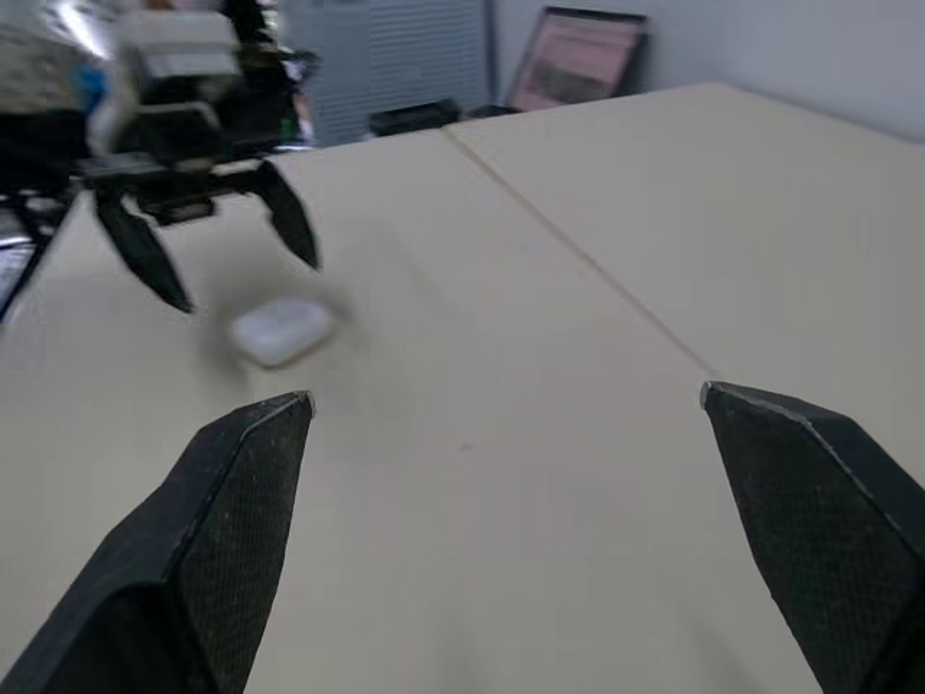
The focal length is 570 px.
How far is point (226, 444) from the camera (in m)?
0.073
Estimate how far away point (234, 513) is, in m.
0.068
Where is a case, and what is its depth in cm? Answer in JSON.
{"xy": [282, 330], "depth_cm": 36.6}
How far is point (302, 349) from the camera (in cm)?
35.4
